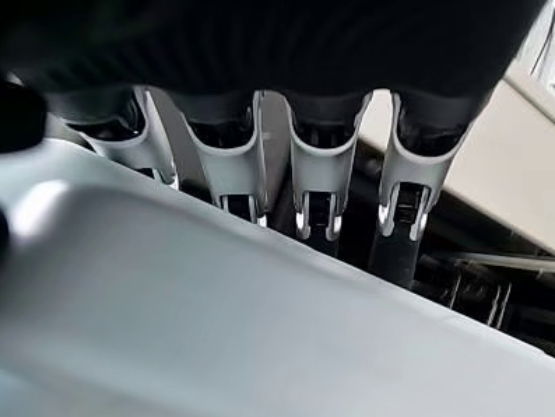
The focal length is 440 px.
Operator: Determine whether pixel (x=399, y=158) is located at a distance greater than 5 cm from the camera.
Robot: Yes
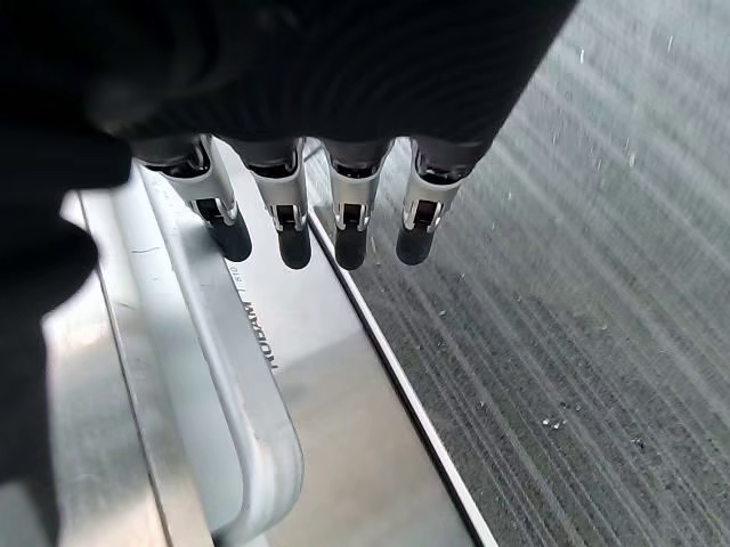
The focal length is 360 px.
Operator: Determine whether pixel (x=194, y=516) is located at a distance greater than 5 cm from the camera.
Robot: Yes
